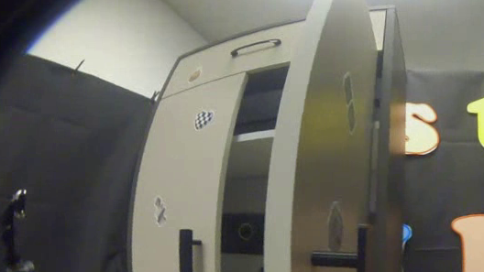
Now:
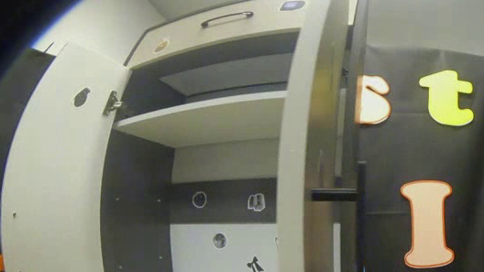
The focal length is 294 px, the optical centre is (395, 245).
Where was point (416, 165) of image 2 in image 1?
[467, 198]
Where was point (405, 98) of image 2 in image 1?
[453, 126]
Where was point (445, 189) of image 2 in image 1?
out of view
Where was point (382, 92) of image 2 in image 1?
[429, 120]
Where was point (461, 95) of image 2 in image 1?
out of view
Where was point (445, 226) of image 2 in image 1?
out of view
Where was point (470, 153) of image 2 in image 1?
out of view
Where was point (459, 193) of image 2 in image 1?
out of view
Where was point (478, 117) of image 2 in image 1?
out of view
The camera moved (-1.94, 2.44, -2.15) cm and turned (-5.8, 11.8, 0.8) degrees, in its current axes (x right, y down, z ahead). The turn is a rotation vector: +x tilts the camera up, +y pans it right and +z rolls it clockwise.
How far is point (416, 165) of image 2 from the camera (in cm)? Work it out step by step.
Same point in image 1: (467, 198)
Lens distortion: too large to triangulate
Depth ≈ 71.8 cm
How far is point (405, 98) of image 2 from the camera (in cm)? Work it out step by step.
Same point in image 1: (453, 126)
Lens distortion: too large to triangulate
Depth ≈ 70.6 cm
